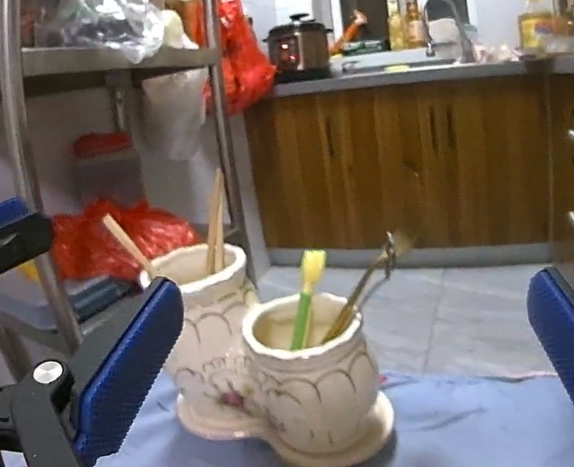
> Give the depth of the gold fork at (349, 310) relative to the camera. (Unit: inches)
11.2
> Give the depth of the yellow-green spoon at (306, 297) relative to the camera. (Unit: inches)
12.3
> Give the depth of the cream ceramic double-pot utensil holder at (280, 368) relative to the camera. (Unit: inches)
10.2
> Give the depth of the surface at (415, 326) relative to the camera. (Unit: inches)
52.4
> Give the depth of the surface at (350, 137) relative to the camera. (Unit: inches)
62.9
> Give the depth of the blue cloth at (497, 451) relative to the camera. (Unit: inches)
10.4
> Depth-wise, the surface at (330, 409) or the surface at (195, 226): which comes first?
surface at (330, 409)
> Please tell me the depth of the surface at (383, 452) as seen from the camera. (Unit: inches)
11.6
